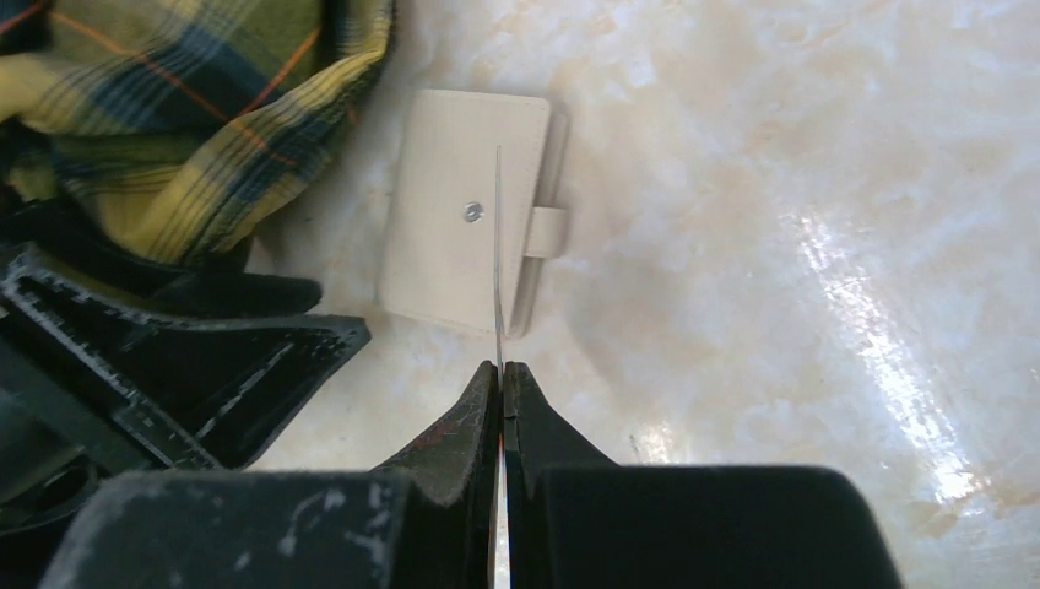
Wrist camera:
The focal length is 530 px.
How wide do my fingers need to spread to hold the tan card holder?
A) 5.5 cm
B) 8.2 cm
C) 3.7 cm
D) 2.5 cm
B) 8.2 cm
